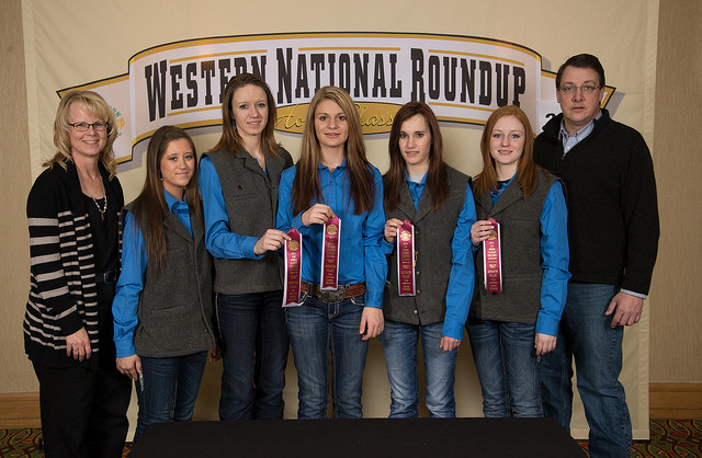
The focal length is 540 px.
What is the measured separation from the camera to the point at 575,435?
2.75 meters

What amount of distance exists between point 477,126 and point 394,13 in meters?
0.68

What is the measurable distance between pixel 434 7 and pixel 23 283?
101 inches

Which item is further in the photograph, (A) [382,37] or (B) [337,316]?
(A) [382,37]

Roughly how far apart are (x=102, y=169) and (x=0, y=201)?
50.4 inches

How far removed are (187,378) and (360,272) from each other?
722 mm

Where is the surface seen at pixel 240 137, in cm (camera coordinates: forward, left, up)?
(202, 41, 34)

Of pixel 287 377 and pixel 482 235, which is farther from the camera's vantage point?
pixel 287 377

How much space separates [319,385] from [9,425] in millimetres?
1989

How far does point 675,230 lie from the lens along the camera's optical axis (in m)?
2.88

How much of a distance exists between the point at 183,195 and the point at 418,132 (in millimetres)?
875

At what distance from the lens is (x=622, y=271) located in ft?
6.68

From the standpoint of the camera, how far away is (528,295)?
1.91 m

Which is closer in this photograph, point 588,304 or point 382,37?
point 588,304

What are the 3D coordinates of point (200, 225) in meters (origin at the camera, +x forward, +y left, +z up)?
(1.93, 0.54, 0.01)

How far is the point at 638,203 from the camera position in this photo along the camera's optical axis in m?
1.99

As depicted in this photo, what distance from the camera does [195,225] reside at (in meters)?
1.91

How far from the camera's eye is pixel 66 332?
176 cm

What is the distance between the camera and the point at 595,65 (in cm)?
206

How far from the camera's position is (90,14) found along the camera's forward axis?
263 centimetres

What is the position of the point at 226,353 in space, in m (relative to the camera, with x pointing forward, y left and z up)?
(1.97, 0.45, -0.45)
